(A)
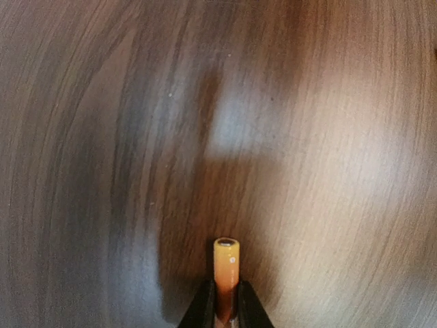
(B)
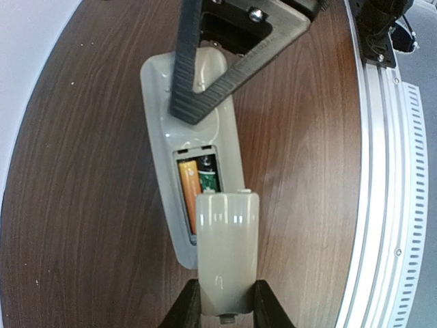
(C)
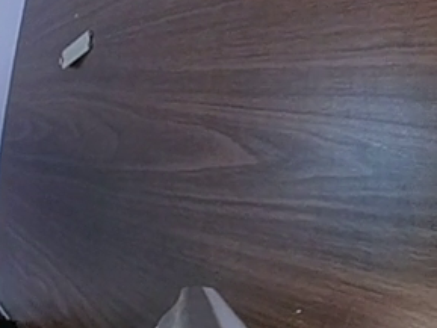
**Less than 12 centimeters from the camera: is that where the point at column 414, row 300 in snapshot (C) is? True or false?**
False.

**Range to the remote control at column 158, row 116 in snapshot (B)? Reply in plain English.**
By my estimate, the remote control at column 158, row 116 in snapshot (B) is 11.6 centimeters from the camera.

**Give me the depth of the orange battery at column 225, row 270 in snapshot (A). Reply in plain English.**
The distance from the camera to the orange battery at column 225, row 270 in snapshot (A) is 8.5 centimeters.

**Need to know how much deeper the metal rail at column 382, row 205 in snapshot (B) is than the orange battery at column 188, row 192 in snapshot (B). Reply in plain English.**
Seen from the camera, the metal rail at column 382, row 205 in snapshot (B) lies further off than the orange battery at column 188, row 192 in snapshot (B) by about 14.8 centimeters.

